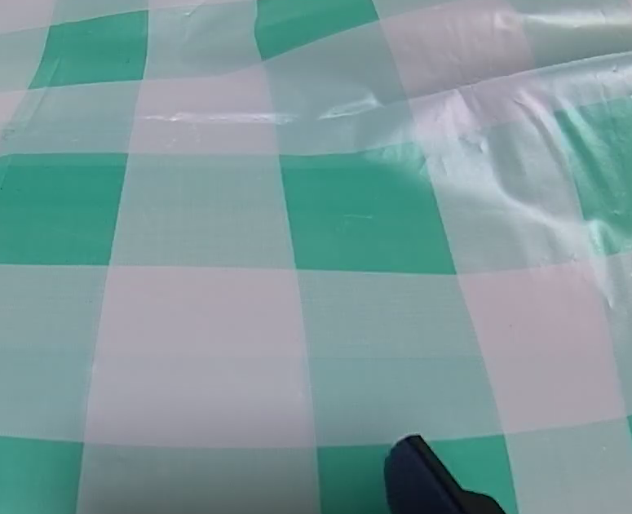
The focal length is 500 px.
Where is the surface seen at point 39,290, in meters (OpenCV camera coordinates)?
(-0.079, 0.009, 0.129)

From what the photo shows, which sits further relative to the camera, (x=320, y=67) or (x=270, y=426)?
(x=320, y=67)

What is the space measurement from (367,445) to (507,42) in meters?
0.16

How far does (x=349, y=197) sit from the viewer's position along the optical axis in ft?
0.58

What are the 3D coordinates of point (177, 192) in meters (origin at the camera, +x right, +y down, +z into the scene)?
(-0.046, -0.022, 0.166)

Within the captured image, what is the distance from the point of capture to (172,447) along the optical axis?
109mm

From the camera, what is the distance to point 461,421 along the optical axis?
0.13 m

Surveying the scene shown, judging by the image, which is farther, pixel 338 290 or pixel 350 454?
pixel 338 290

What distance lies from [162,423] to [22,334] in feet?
0.16

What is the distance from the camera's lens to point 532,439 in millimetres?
131

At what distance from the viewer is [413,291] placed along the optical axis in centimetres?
15.7

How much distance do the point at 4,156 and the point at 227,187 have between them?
0.292ft

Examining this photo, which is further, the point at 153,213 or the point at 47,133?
the point at 47,133

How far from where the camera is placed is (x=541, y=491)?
12.1cm

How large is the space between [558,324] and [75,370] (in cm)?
15.2

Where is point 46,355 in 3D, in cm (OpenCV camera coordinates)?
(-7.0, 2.5, 11.6)

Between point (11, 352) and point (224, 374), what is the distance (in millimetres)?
58

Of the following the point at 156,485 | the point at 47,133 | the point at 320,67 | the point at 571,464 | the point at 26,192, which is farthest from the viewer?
the point at 320,67

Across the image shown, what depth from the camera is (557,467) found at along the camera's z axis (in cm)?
12.7

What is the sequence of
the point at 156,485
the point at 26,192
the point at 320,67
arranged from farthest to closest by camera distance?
the point at 320,67 > the point at 26,192 > the point at 156,485

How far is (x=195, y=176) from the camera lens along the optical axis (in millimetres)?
172

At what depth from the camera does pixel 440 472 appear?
0.10 m

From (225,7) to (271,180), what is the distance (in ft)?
0.38
